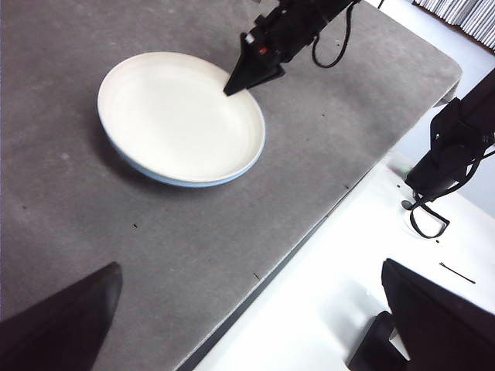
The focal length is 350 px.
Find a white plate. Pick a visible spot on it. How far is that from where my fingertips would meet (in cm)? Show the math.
Where the fingertips would meet: at (256, 270), depth ≈ 12.3 cm
White plate: at (168, 119), depth ≈ 49.2 cm
Forward = object depth - fingertip depth = 49.2 - 12.3 = 36.9 cm
Right of the fingertips ≈ -11.9 cm
Down from the fingertips ≈ -12.3 cm
Straight-line distance = √(forward² + right² + down²) = √(36.9² + (-11.9)² + (-12.3)²) = 40.7 cm
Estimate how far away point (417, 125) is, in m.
0.709
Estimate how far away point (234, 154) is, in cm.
49.9
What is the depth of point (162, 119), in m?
0.489
